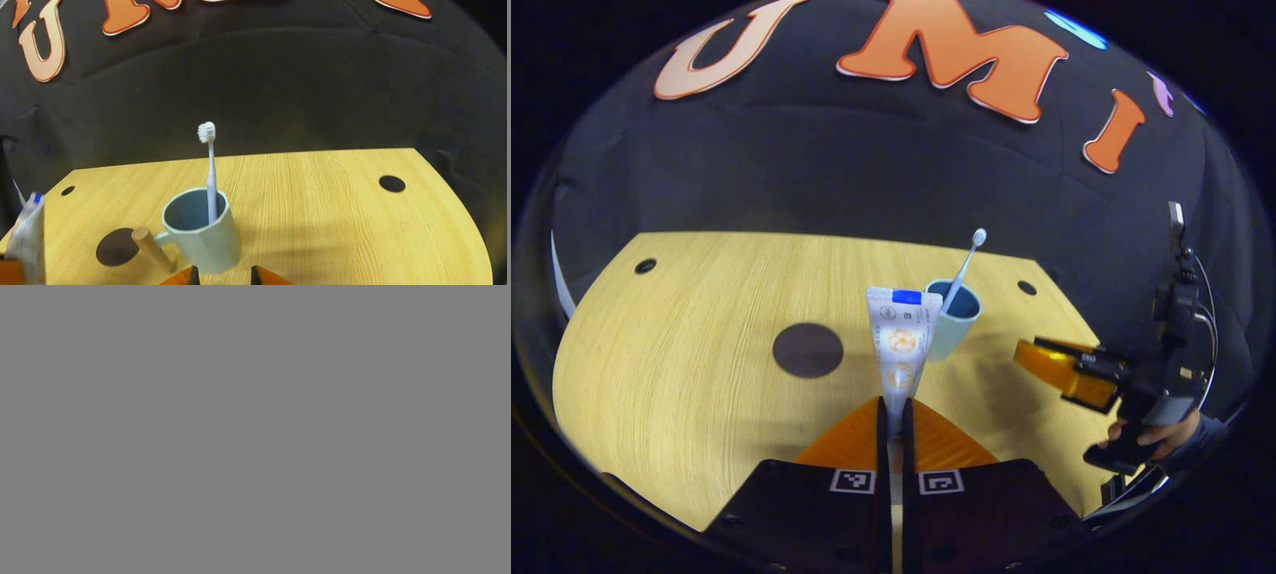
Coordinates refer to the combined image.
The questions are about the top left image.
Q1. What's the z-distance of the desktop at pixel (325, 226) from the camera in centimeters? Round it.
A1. 26 centimeters

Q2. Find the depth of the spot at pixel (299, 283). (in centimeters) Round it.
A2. 18 centimeters

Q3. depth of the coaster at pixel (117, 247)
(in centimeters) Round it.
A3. 26 centimeters

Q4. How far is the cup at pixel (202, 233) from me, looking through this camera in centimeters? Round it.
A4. 18 centimeters

